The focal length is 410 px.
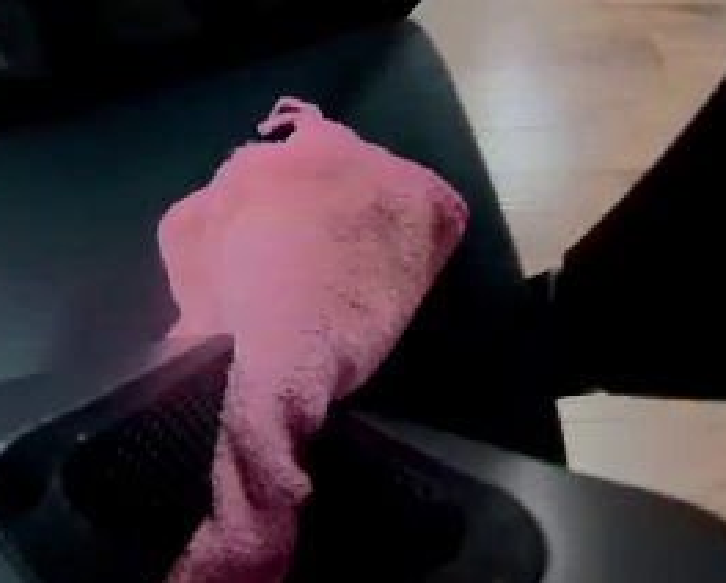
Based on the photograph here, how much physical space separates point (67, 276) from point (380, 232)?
5.54 inches

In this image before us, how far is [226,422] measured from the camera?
0.335ft

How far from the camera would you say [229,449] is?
0.10 meters

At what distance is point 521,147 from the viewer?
0.69 meters

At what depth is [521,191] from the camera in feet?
2.19

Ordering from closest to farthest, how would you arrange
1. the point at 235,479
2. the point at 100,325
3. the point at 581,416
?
the point at 235,479 < the point at 100,325 < the point at 581,416

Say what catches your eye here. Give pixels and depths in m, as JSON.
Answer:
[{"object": "pink cloth", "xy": [287, 303], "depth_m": 0.106}, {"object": "seat", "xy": [28, 273], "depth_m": 0.160}]

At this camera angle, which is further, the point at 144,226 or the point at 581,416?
the point at 581,416

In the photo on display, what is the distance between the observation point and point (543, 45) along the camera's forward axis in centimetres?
77.3

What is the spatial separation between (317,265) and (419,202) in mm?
33

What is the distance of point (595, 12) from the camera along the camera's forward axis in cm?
77.9

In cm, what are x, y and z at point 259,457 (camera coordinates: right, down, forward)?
(-2.3, 4.1, 10.2)

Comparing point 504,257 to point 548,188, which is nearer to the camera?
point 504,257

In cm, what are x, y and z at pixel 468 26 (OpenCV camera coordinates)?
(27.3, -59.1, 82.9)

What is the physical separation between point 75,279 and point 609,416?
1.964 feet

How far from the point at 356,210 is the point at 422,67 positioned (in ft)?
0.31

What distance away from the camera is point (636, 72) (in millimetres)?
703

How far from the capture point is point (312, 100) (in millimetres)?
166
